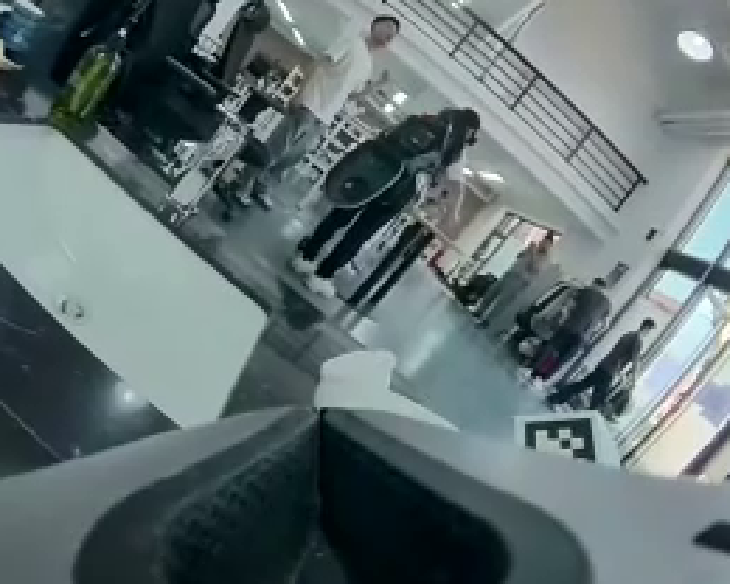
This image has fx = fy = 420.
Q: How far into the scene is the spot at (641, 400), counting from the camera?
A: 16.7ft
Q: What depth would a depth sensor at the camera report for the spot at (630, 450)?
A: 16.0ft
Q: What is the depth value of the spot at (49, 273)?
A: 1.1ft
Q: From this vantage point, how far off is the spot at (15, 349)?
A: 0.8ft
Q: Which is closer to the camera if you compare the spot at (630, 287) and the spot at (21, 251)?
A: the spot at (21, 251)
